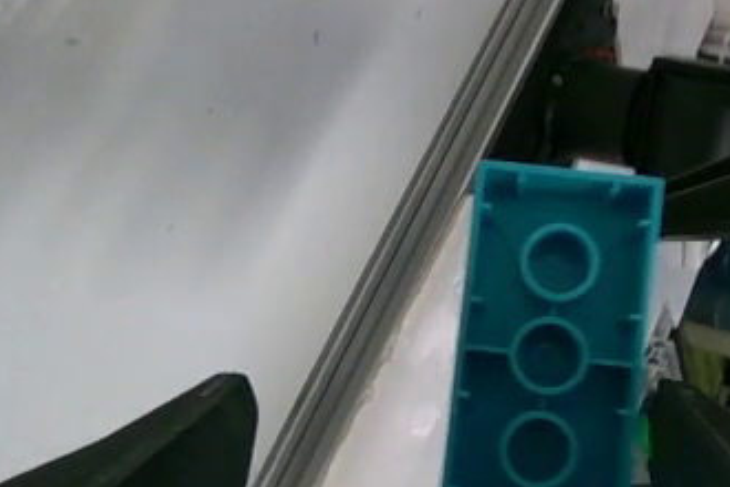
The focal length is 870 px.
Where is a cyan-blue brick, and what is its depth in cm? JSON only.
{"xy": [549, 364], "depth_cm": 15.1}
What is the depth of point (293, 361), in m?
0.406
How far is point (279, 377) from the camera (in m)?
0.399
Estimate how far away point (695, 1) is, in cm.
78.3
